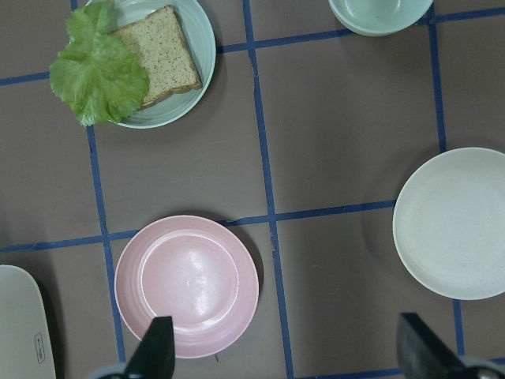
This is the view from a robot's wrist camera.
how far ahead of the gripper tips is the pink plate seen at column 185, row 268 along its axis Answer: 13.9 in
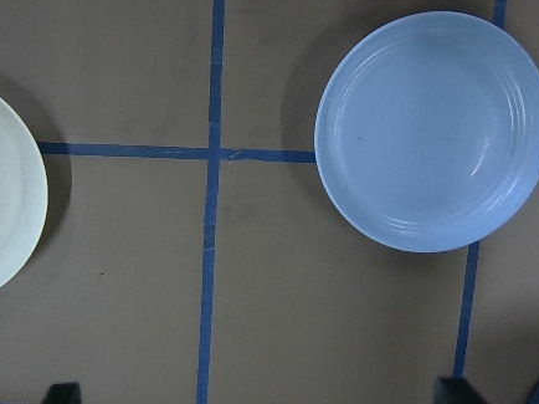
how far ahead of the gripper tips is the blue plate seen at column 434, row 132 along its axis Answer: 13.8 in
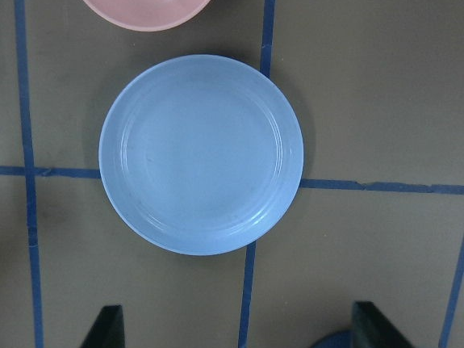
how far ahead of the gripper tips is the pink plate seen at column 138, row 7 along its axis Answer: 7.9 in
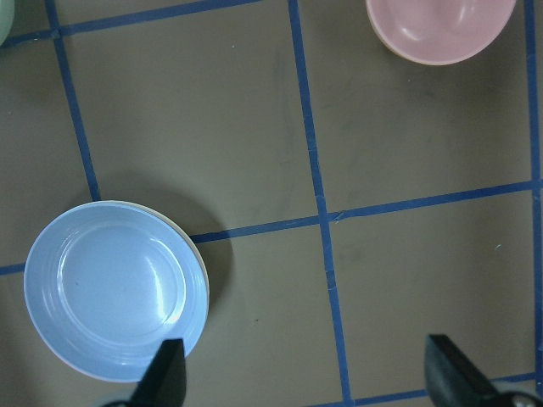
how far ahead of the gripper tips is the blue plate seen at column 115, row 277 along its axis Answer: 11.2 in
